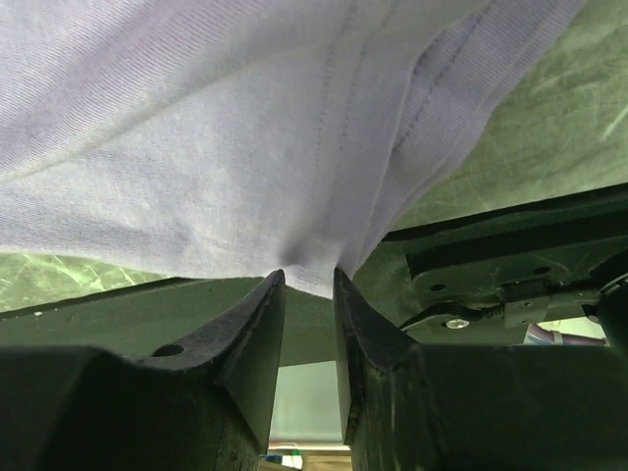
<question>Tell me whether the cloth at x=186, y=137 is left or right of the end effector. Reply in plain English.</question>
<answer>Left, judging by the image.</answer>
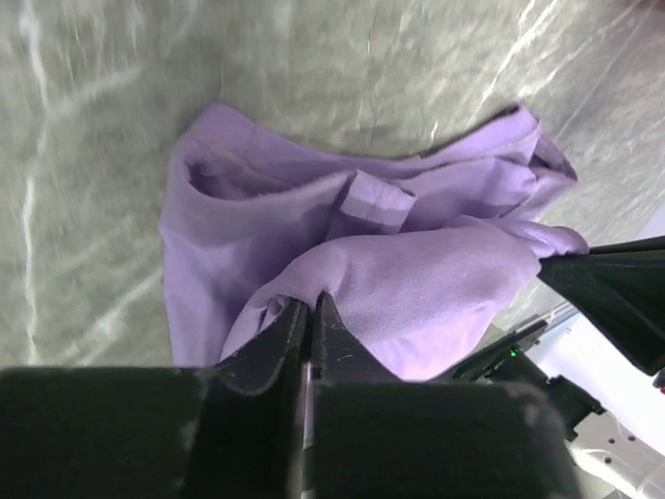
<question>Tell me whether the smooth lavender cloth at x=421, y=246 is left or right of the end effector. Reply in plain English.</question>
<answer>Right, judging by the image.</answer>
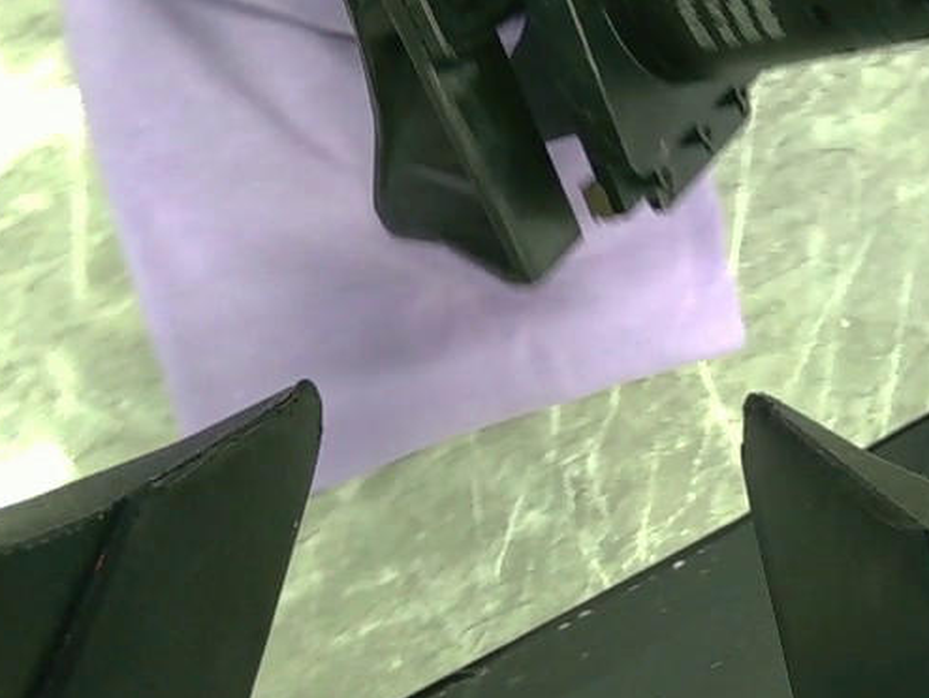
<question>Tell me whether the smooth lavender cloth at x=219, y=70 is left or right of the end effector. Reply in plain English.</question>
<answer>Left, judging by the image.</answer>
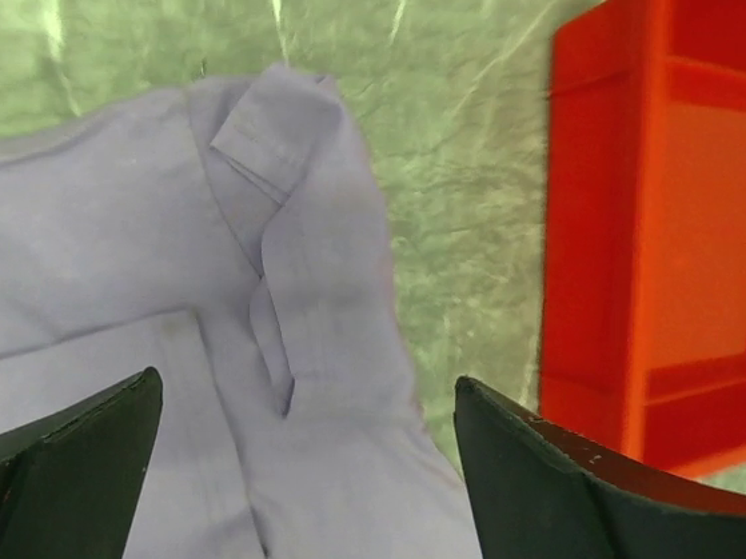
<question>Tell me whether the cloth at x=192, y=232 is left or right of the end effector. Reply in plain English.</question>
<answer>Left, judging by the image.</answer>
